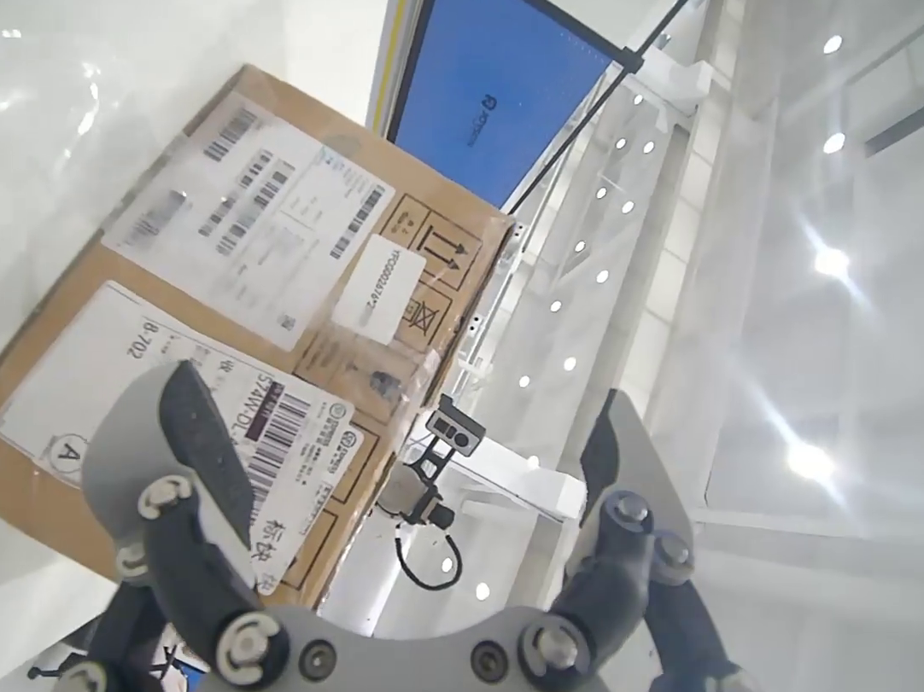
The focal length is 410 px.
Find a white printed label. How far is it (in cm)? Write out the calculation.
Position in the image: (377, 293)
Edges: (351, 276), (407, 301)
Size in pixels = sqrt((407 - 351)**2 + (301 - 276)**2) = 61 px
Physical size ~ 3.0 cm
Depth = focal length * physical size / size in pixels = 410 * 3.0 / 61 = 20.2 cm
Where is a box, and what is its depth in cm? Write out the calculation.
Position in the image: (286, 250)
Edges: (74, 261), (398, 447)
Size in pixels = sqrt((398 - 74)**2 + (447 - 261)**2) = 374 px
Physical size ~ 15.8 cm
Depth = focal length * physical size / size in pixels = 410 * 15.8 / 374 = 17.3 cm
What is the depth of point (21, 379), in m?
0.151
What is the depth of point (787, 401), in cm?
415.9
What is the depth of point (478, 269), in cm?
21.5
